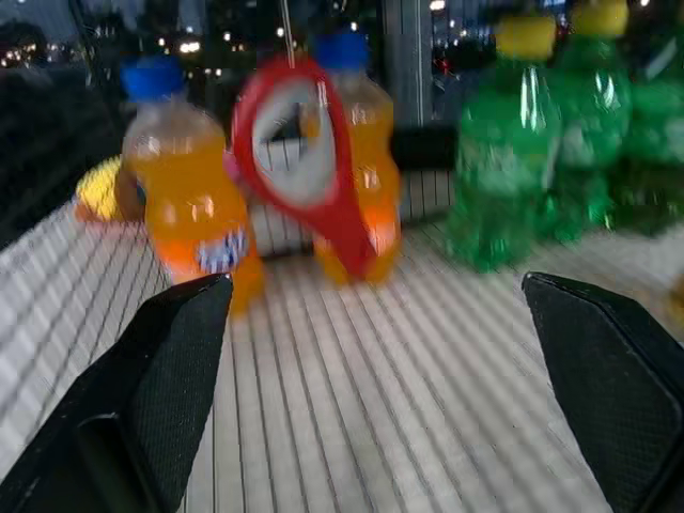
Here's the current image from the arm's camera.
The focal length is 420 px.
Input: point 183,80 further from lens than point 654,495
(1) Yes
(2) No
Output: (1)
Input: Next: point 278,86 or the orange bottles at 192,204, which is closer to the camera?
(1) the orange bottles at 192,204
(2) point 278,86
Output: (2)
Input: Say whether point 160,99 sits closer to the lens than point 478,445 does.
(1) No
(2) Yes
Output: (1)
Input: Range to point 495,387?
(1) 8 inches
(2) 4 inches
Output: (1)
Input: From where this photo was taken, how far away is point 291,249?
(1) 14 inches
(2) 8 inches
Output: (1)
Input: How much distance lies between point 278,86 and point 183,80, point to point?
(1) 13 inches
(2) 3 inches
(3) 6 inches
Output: (2)
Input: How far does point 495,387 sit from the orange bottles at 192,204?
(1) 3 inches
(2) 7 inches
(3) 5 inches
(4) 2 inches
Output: (2)
